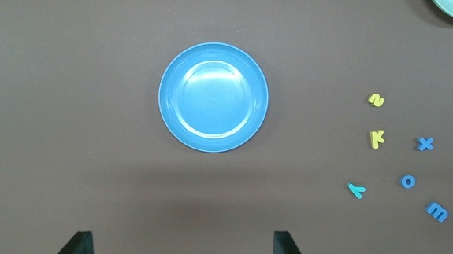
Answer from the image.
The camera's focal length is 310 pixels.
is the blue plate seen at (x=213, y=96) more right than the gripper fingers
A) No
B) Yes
B)
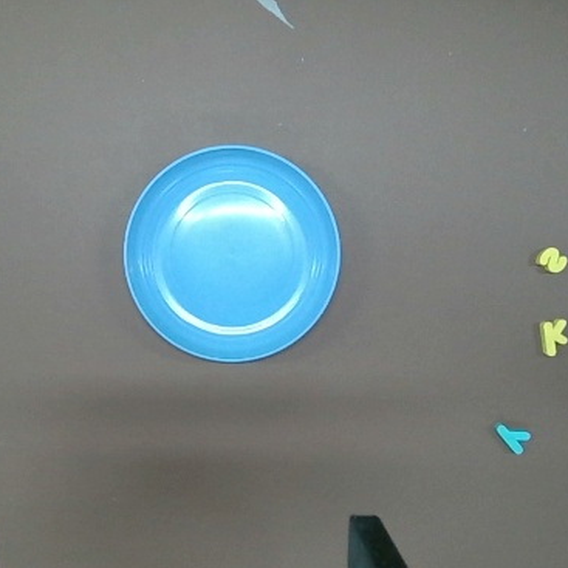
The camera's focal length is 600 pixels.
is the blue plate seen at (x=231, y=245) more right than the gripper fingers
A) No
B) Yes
B)
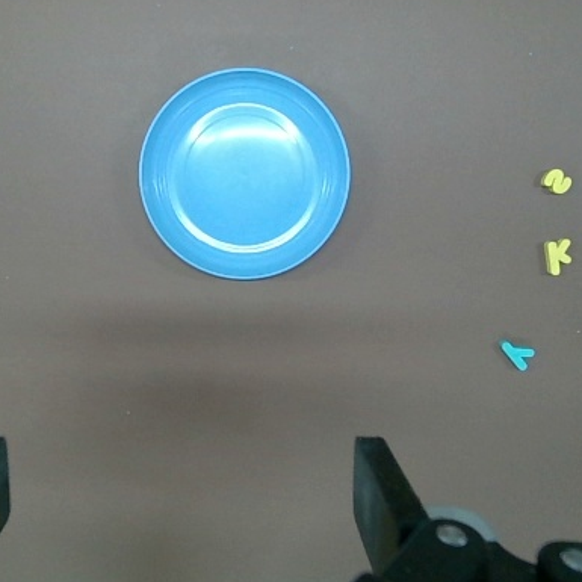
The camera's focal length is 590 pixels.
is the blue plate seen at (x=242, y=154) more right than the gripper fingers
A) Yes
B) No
A)
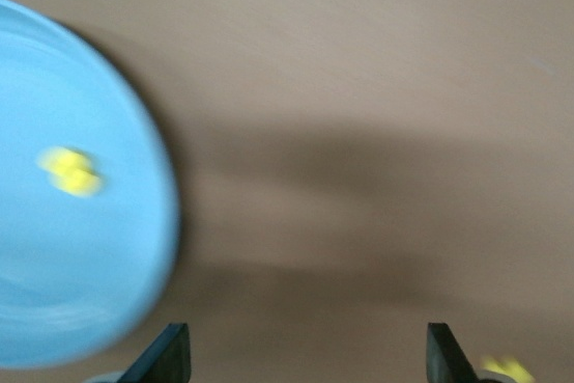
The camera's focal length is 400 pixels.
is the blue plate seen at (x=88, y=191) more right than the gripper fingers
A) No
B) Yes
A)
